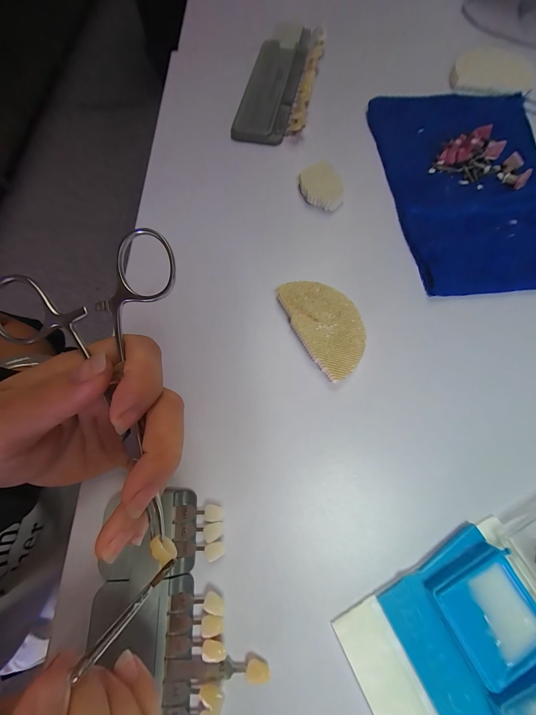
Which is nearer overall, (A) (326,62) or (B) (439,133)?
(B) (439,133)

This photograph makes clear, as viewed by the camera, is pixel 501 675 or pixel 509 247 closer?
pixel 501 675

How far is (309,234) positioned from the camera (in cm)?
24.2

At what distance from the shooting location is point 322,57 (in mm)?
277

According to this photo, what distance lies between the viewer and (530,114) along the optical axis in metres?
0.25

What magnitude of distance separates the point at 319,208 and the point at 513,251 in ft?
0.49

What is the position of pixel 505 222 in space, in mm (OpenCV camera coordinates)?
(186, -105, 204)

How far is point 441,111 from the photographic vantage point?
0.25 meters

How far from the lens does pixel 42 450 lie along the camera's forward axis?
0.352 feet

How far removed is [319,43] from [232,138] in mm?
154

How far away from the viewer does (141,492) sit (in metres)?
0.09

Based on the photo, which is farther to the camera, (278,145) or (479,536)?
(278,145)

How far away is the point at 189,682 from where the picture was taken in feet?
0.41

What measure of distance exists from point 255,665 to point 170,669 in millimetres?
41

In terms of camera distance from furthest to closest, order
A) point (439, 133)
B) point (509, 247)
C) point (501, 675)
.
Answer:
point (439, 133)
point (509, 247)
point (501, 675)

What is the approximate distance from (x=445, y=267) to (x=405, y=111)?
175 millimetres

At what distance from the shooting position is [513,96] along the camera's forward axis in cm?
25.5

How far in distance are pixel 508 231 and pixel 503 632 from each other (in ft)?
0.82

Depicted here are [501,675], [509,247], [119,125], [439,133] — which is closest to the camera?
[501,675]

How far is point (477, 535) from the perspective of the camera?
0.453 feet

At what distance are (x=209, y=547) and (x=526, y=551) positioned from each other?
0.545 feet

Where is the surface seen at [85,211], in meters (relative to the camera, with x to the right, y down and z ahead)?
(-0.305, -0.245, 0.436)

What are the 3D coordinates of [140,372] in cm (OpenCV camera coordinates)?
(-5.0, 0.6, 10.1)
